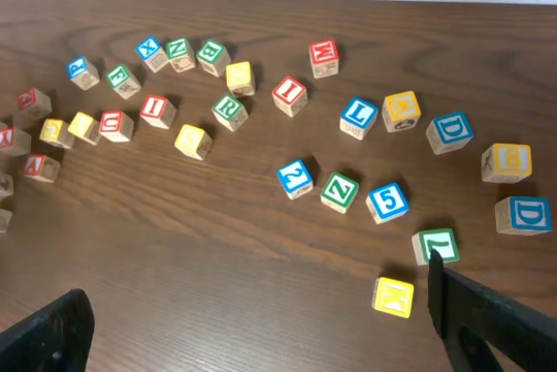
**Sideways distance, fingertips to the blue-faced cube at (387, 202)? Answer in a sentence.**
The lateral move that lines the hand up with the blue-faced cube at (387, 202) is 5 in right.

**In this wrist-cam shot, is the yellow block at (393, 292) right of the fingers? True or false?**
True.

**Robot, how far forward along the gripper's pointing direction is the yellow block at (393, 292) from your fingertips? Answer in a sentence.**
The fingertips would draw level with the yellow block at (393, 292) after a forward move of 7 in.

